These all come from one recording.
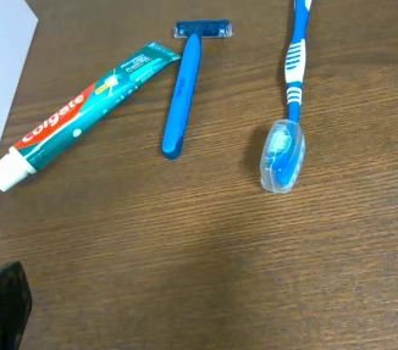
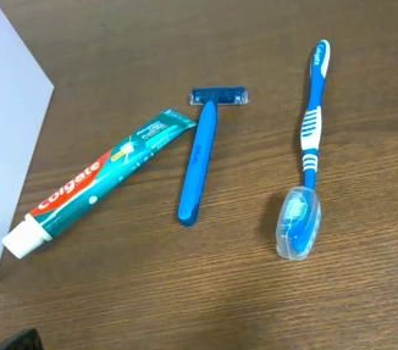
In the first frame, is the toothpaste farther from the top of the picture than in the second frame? no
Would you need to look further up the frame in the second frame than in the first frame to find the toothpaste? no
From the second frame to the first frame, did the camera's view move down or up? down
